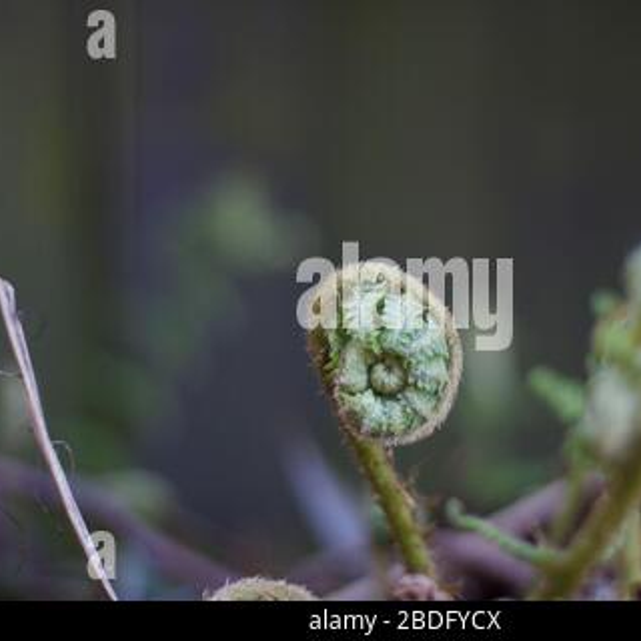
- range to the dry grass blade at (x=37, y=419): 443mm
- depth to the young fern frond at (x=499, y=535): 455mm
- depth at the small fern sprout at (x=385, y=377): 434mm
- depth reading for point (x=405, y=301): 434mm
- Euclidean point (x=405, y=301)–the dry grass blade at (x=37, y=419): 94mm
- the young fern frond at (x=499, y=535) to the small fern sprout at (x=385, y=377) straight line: 53mm
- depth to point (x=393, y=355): 433mm
